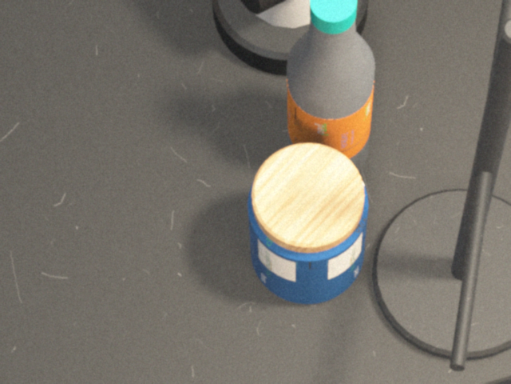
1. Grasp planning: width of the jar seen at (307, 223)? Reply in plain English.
Just about 0.08 m.
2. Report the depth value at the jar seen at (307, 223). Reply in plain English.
Close to 1.30 m.
